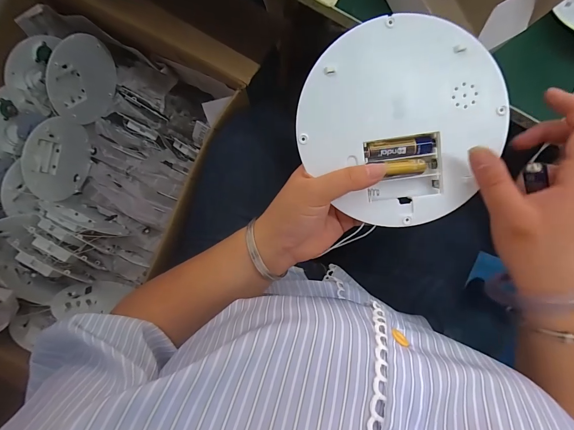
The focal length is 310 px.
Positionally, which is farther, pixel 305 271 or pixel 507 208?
pixel 305 271

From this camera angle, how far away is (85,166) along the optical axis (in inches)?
24.13

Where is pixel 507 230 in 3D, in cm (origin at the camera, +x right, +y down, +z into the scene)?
(15.3, 1.1, 21.3)

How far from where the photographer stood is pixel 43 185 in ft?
1.751

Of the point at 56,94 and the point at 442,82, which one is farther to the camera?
the point at 56,94

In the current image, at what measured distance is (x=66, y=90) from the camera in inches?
20.10

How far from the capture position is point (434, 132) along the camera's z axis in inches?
9.13

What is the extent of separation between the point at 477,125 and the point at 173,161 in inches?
20.60

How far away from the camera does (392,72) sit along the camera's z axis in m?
0.226

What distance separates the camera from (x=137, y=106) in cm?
63.8

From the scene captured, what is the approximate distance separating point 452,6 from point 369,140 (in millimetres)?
195

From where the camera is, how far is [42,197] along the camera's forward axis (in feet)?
1.773

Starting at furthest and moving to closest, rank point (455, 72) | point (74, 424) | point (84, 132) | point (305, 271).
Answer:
point (84, 132) → point (305, 271) → point (74, 424) → point (455, 72)

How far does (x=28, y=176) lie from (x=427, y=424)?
0.623m

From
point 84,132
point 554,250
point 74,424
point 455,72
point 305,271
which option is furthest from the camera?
point 84,132

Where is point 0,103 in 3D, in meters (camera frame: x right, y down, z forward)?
(-0.450, -0.175, 0.481)

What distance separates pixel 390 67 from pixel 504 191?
0.118 m

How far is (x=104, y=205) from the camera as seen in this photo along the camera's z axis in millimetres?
620

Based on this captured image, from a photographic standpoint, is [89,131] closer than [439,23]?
No

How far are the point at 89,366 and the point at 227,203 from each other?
23.8 centimetres

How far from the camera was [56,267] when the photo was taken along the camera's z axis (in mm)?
504

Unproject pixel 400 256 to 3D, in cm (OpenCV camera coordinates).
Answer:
(19.4, 7.0, 52.3)

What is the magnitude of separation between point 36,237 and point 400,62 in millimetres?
584
